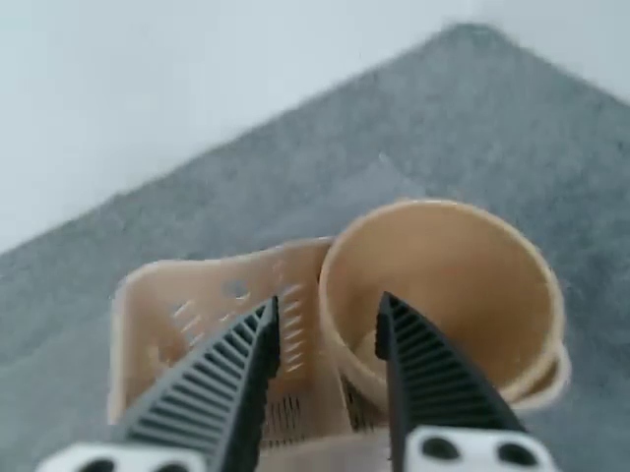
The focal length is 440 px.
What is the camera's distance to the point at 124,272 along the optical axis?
1.149 feet

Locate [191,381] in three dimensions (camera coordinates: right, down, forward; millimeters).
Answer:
(-26, 31, 95)

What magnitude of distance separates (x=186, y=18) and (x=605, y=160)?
1.322 ft

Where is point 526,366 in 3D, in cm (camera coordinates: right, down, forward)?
(6.9, 4.2, 14.4)

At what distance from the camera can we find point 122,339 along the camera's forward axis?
15.1cm

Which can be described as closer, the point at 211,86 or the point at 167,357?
the point at 167,357

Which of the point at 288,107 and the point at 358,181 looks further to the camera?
the point at 288,107

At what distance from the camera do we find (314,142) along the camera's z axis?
0.444 meters

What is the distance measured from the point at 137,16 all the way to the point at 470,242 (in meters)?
0.277

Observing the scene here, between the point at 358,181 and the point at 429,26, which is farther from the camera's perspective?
the point at 429,26

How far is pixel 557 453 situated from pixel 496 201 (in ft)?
0.684

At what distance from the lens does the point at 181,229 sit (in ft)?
1.235

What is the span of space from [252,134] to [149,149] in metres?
0.106

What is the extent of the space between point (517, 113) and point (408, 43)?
15.5 centimetres

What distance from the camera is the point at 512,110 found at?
0.478 meters

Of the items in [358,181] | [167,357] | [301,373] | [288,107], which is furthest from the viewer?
[288,107]

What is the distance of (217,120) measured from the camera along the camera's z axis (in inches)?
16.35

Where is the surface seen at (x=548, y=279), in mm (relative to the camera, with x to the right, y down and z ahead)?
(78, 14, 148)

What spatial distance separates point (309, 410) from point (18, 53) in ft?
0.949

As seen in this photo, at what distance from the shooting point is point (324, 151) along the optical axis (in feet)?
1.429

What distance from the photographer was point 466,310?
188mm

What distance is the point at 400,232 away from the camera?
0.174m

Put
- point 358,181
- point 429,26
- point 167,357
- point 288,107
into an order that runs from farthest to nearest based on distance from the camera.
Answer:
point 429,26, point 288,107, point 358,181, point 167,357
